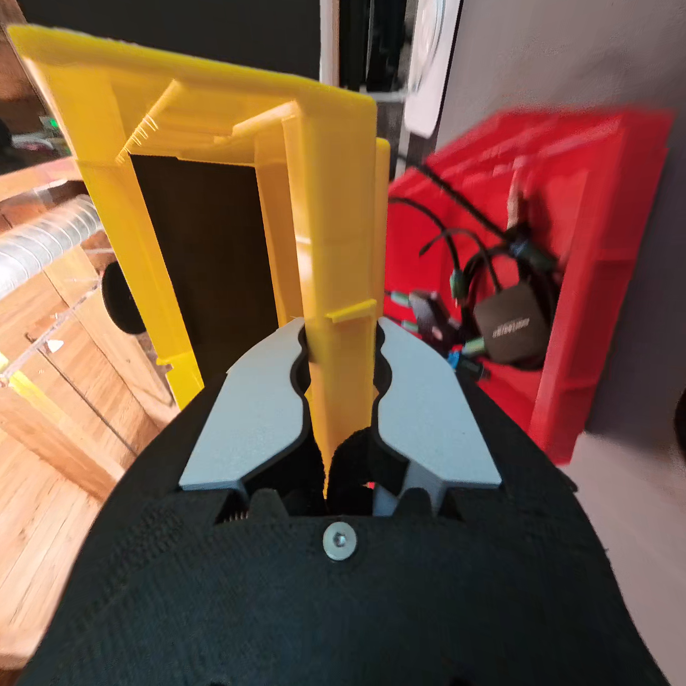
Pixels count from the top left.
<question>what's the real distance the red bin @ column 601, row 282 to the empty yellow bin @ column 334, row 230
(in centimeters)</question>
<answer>15.9 centimeters</answer>
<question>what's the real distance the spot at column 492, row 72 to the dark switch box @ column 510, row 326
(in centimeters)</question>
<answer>26.6 centimeters</answer>
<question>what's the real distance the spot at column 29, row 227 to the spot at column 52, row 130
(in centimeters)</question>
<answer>137.5 centimeters</answer>
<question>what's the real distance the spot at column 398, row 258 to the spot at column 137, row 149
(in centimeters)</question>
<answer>33.6 centimeters</answer>
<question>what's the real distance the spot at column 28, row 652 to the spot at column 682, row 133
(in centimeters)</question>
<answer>385.6 centimeters</answer>
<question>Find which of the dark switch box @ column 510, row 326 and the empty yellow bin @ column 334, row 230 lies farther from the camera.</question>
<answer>the dark switch box</answer>
